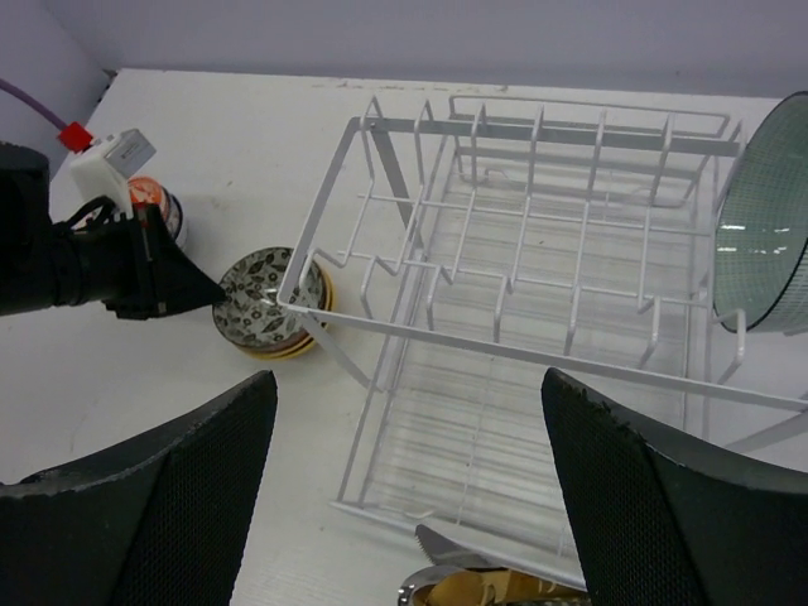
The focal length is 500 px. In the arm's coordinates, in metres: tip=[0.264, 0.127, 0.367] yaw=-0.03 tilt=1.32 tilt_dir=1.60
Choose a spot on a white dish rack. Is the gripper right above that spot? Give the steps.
White dish rack: at (599, 283)
Where the gripper would land: (487, 487)
Error right in the picture ~ 0.130 m
Error up in the picture ~ 0.205 m
Picture right, in the arm's axes = (cos(yaw), sin(yaw)) = (cos(-0.03), sin(-0.03)) = (1.000, -0.030)
Picture up, in the arm's axes = (-sin(yaw), cos(yaw)) = (0.030, 1.000)
Move = error right * picture right + error up * picture up = 0.130 * (1.000, -0.030) + 0.205 * (0.030, 1.000) = (0.136, 0.201) m
New position = tip + move = (0.264, 0.127) + (0.136, 0.201) = (0.400, 0.328) m
Length of the move = sqrt(0.136**2 + 0.201**2) = 0.243 m
Lined up (within 0.02 m)? 0.243 >= 0.02, so no
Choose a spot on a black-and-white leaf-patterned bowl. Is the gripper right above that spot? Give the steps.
Black-and-white leaf-patterned bowl: at (250, 318)
Where the gripper would land: (487, 487)
Error right in the picture ~ -0.223 m
Error up in the picture ~ 0.156 m
Picture right, in the arm's axes = (cos(yaw), sin(yaw)) = (cos(-0.03), sin(-0.03)) = (1.000, -0.030)
Picture up, in the arm's axes = (-sin(yaw), cos(yaw)) = (0.030, 1.000)
Move = error right * picture right + error up * picture up = -0.223 * (1.000, -0.030) + 0.156 * (0.030, 1.000) = (-0.218, 0.163) m
New position = tip + move = (0.264, 0.127) + (-0.218, 0.163) = (0.046, 0.290) m
Length of the move = sqrt((-0.218)**2 + 0.163**2) = 0.272 m
Lined up (within 0.02 m)? 0.272 >= 0.02, so no
